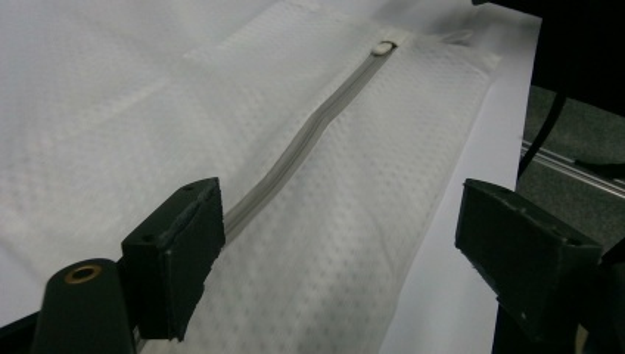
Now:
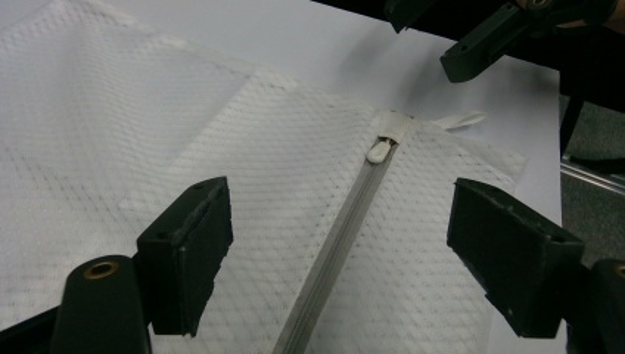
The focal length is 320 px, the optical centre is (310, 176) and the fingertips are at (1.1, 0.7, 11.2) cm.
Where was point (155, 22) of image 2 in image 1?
out of view
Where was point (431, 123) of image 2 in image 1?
[427, 36]
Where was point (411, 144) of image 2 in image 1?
[408, 48]
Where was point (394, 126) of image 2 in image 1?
[396, 34]
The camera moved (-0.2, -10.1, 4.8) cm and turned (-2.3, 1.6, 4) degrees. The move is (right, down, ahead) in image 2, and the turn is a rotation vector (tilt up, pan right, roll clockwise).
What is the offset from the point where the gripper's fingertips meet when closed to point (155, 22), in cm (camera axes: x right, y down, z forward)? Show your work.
Match in image 1: out of view, so can't triangulate
Depth ≈ 28.1 cm
Right of the camera ≈ -13.8 cm
Down from the camera ≈ -13.6 cm
From the fingertips = (right, down, depth) - fingertips = (-13.8, -13.6, 28.1) - (1.1, 0.7, 11.2) = (-14.9, -14.3, 16.9) cm
Between the fingers? no
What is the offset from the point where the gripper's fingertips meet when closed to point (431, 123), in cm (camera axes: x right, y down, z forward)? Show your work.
Match in image 1: (427, 36)
Lens distortion: small
With the camera's turn undone = (427, 36) rotated by (2.3, -1.6, -4) degrees = (409, 14)
Disparity in y = 14 - 123 = -109 px
Pixels from centre = 14 - 176 = -162 px
Depth = (focal length · move down - pixels from centre · move ahead) / disparity = (320 · (-10.1) - (-162) · 4.8) / (-109) = (-3232 - (-777.6)) / (-109) = -2454.4 / (-109) = 22.5 cm
Right of the camera = (x - centre x) · depth / focal length = (431 - 310) · 22.5 / 320 = 8.5 cm
Down from the camera = (y - centre y) · depth / focal length = (123 - 176) · 22.5 / 320 = -3.7 cm
From the fingertips = (right, down, depth) - fingertips = (8.5, -3.7, 22.5) - (1.1, 0.7, 11.2) = (7.4, -4.4, 11.3) cm
Between the fingers? no
